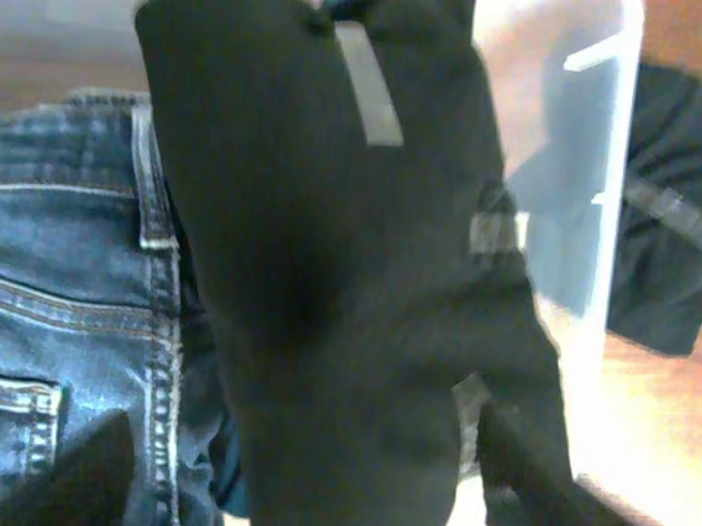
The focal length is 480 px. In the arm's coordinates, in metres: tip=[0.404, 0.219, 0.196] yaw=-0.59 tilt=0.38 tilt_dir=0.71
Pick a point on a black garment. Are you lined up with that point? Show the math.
Black garment: at (363, 311)
Spot straight below the gripper: (266, 360)
Gap right in the picture ≈ 0.029 m
Gap up in the picture ≈ 0.016 m
Picture right, in the arm's axes = (cos(yaw), sin(yaw)) = (cos(-0.59), sin(-0.59)) = (0.831, -0.556)
Picture up, in the arm's axes = (-sin(yaw), cos(yaw)) = (0.556, 0.831)
Move = gap right × picture right + gap up × picture up = 0.029 × (0.831, -0.556) + 0.016 × (0.556, 0.831) = (0.033, -0.003) m
Goal = tip + move = (0.404, 0.219) + (0.033, -0.003) = (0.437, 0.216) m
Length of the move = √(0.033² + (-0.003)²) = 0.033 m
Lined up (within 0.02 m)? 0.033 ≥ 0.02, so no
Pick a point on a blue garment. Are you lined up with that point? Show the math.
Blue garment: at (12, 323)
Spot straight below the gripper: (266, 360)
Gap right in the picture ≈ -0.094 m
Gap up in the picture ≈ 0.007 m
Picture right, in the arm's axes = (cos(yaw), sin(yaw)) = (cos(-0.59), sin(-0.59)) = (0.831, -0.556)
Picture up, in the arm's axes = (-sin(yaw), cos(yaw)) = (0.556, 0.831)
Move = gap right × picture right + gap up × picture up = -0.094 × (0.831, -0.556) + 0.007 × (0.556, 0.831) = (-0.074, 0.058) m
Goal = tip + move = (0.404, 0.219) + (-0.074, 0.058) = (0.330, 0.277) m
Length of the move = √((-0.074)² + 0.058²) = 0.094 m
Lined up (within 0.02 m)? 0.094 ≥ 0.02, so no
